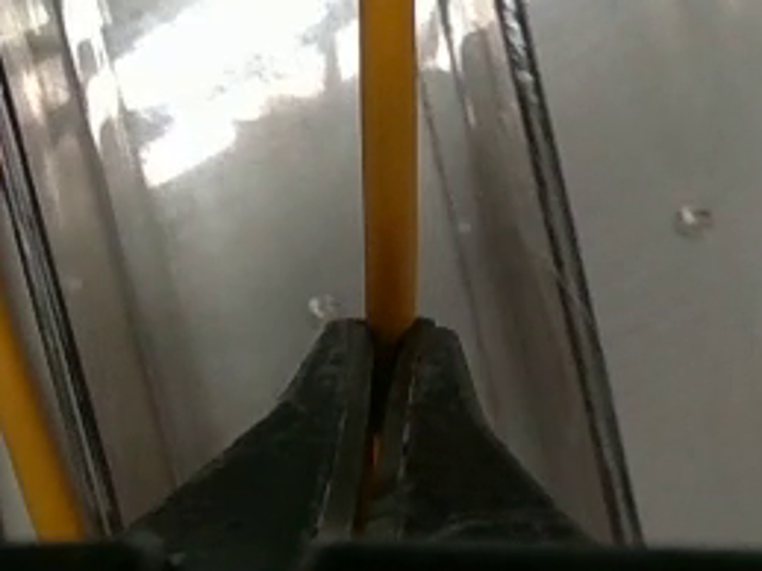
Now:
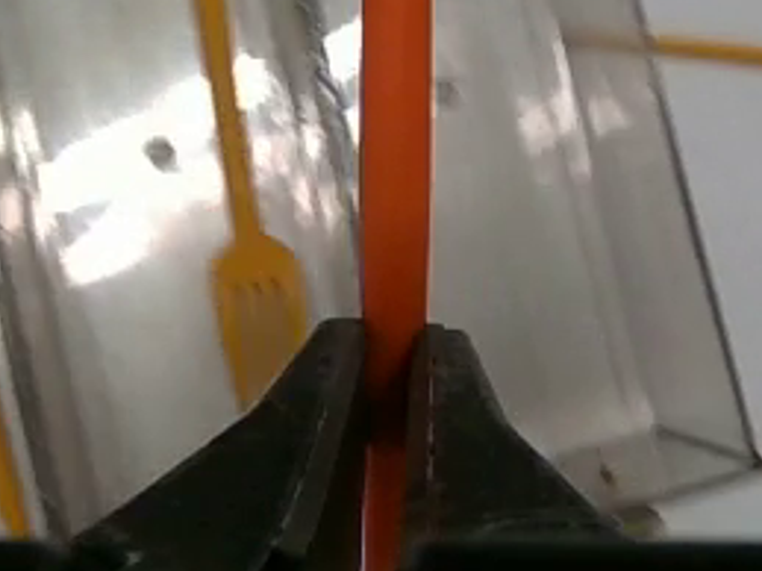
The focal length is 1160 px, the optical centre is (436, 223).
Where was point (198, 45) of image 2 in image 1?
[370, 168]
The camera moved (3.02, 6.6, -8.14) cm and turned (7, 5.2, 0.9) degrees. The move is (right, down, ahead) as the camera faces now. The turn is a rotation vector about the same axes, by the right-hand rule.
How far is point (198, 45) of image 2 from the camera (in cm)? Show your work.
Match in image 1: (370, 168)
Lens distortion: small
Without the rotation = (370, 168) rotated by (-7, -5.2, -0.9) degrees = (263, 312)
Disparity in y = 312 - 45 = 267 px
Pixels from centre = 312 - 223 = 89 px
Depth = (focal length * move down - pixels from centre * move ahead) / disparity = (1160 * 6.6 - 89 * (-8.14)) / 267 = (7656 - (-724.46)) / 267 = 8380.46 / 267 = 31.4 cm
